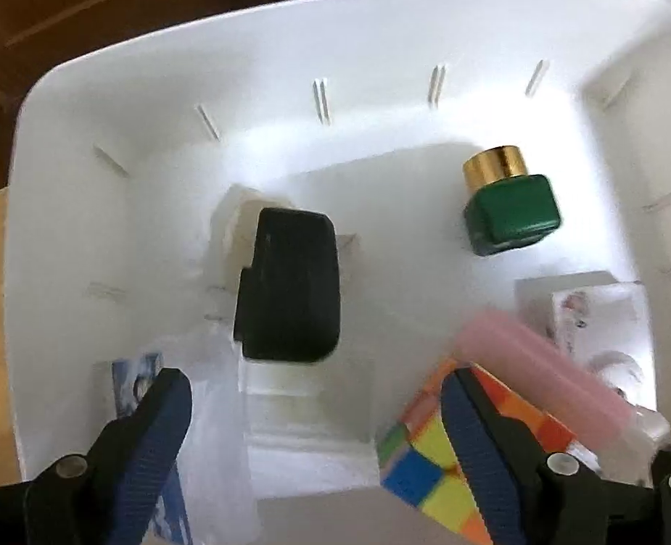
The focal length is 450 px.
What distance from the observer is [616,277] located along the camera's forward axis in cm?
20.1

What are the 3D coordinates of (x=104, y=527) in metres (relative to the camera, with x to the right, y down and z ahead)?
(-0.040, 0.045, 0.061)

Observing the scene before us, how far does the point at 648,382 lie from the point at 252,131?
0.761 feet

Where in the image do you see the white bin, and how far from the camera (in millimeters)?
[72,227], 167 millimeters

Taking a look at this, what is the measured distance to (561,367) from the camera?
0.16 m

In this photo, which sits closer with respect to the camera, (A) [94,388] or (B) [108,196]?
(A) [94,388]

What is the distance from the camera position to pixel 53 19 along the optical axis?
2.597 ft

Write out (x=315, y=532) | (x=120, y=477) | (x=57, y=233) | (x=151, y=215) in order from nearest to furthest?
(x=120, y=477)
(x=57, y=233)
(x=315, y=532)
(x=151, y=215)

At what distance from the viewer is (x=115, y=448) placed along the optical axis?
7.7 centimetres

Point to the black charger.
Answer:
(287, 285)

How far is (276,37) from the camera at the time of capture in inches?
6.08

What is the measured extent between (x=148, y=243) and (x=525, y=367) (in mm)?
184

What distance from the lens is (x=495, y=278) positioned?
20.3cm

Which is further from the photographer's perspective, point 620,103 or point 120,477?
point 620,103

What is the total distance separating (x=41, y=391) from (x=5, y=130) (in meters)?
1.24

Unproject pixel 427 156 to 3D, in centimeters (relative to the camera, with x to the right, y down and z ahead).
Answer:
(4.6, -5.8, 21.5)

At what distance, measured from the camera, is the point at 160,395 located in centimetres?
9.7

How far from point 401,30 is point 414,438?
156mm

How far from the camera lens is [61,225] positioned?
15.9cm
